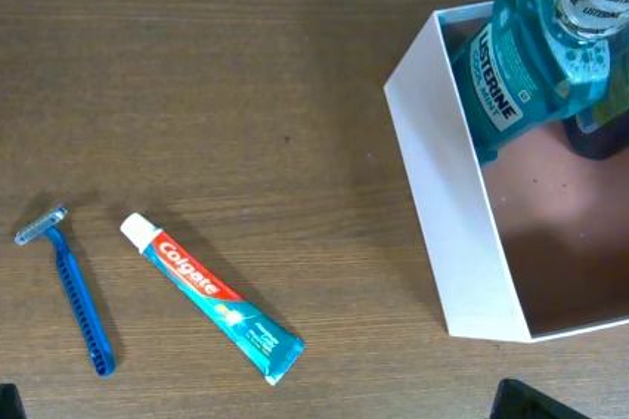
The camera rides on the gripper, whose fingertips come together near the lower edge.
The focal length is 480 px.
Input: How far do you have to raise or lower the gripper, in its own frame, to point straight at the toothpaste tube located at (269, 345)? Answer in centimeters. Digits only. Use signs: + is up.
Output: -12.9
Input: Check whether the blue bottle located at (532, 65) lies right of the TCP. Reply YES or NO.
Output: YES
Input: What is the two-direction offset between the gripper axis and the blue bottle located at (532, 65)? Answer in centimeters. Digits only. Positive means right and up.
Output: (13.3, 4.6)
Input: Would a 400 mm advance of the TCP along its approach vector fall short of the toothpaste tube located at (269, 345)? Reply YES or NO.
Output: NO
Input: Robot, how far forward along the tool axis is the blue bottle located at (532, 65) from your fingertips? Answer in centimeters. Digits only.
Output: 17.7
